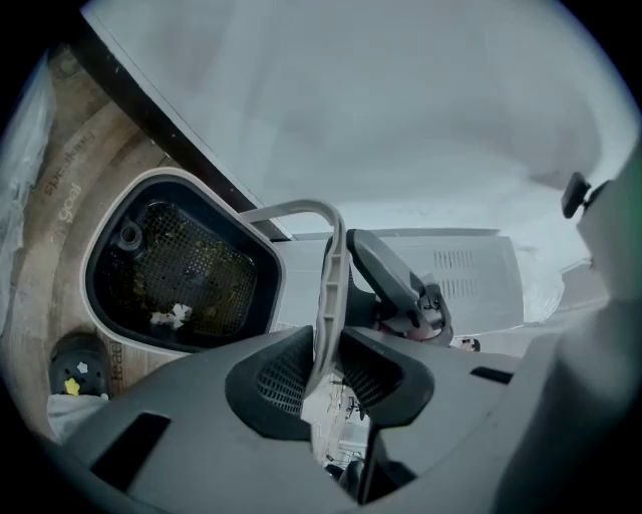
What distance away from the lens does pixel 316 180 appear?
300 mm

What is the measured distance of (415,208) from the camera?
326mm

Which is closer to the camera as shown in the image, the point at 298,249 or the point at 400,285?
the point at 400,285

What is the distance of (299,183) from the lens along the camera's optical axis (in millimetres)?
313

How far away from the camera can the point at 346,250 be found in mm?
105

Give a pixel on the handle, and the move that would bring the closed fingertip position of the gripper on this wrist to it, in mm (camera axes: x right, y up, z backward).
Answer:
[328, 285], offset (-4, 33, 8)

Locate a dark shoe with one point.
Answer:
(75, 366)

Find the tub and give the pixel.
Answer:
(170,270)

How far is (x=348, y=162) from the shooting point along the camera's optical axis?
0.822 feet

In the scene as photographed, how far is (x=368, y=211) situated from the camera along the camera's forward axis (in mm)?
367

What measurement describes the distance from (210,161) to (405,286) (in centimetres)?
40.3

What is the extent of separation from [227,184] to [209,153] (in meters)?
0.086

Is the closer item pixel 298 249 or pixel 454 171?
pixel 454 171

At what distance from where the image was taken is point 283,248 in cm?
52.1

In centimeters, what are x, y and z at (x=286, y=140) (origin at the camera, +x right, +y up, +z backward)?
(-6.2, 19.8, -21.8)

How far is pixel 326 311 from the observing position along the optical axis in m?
0.097

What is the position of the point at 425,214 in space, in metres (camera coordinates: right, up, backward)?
(0.263, 0.106, -0.337)

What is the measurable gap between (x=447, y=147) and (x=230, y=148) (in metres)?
0.391

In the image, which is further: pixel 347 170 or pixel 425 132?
pixel 347 170

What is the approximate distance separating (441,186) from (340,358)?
35.7cm
